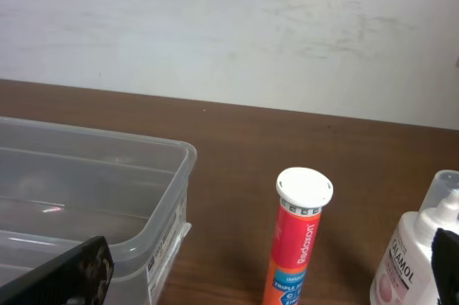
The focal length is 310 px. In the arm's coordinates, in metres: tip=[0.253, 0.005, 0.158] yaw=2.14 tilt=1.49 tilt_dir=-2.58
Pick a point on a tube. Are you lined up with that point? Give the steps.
Tube: pixel (295, 245)
Where the gripper would land if lowered vertically: below the image
Offset right in the image ~ 0.030 m
Offset up in the image ~ 0.072 m
Image right, in the arm's axes = (cos(yaw), sin(yaw)) = (cos(2.14), sin(2.14)) = (-0.539, 0.842)
Image up, in the arm's axes = (-sin(yaw), cos(yaw)) = (-0.842, -0.539)
Move = offset right * image right + offset up * image up = 0.030 * (-0.539, 0.842) + 0.072 * (-0.842, -0.539) = (-0.077, -0.014) m
Target = tip + move = (0.253, 0.005) + (-0.077, -0.014) = (0.176, -0.009) m
Length of the move = sqrt((-0.077)**2 + (-0.014)**2) = 0.078 m
Lined up (within 0.02 m)? 0.078 >= 0.02, so no
